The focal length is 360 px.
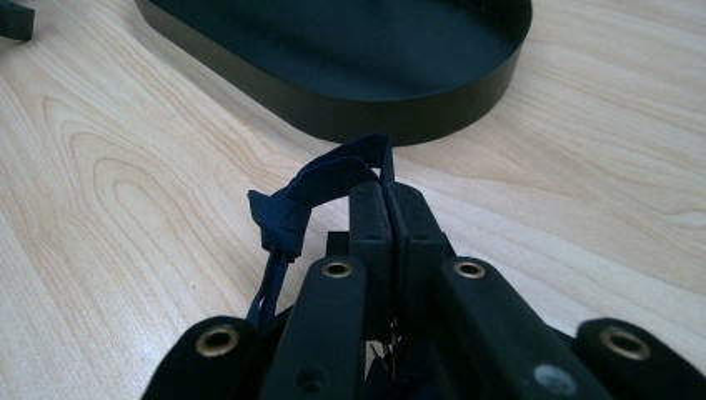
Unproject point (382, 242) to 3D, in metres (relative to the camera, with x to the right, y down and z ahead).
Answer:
(0.007, 0.009, 0.080)

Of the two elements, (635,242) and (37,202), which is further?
(37,202)

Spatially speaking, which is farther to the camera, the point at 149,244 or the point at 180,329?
the point at 149,244

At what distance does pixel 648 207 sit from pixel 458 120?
0.086 m

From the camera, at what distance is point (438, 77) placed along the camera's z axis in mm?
201

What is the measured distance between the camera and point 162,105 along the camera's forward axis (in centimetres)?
20.6

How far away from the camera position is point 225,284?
0.469ft

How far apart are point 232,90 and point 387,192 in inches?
5.60

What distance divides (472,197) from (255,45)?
0.166 m

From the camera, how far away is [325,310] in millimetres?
62

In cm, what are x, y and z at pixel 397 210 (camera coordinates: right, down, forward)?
(1.2, 0.2, 9.1)

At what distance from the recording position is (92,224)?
16.3 centimetres

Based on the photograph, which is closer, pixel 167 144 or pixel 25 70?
pixel 167 144

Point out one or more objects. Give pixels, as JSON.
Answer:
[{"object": "dark blue strap", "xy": [320, 187]}]

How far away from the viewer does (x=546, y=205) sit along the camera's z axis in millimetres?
153

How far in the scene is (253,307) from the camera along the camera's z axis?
0.113 metres

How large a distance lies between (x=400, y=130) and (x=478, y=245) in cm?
6.1

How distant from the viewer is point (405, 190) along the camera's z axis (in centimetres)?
10.3
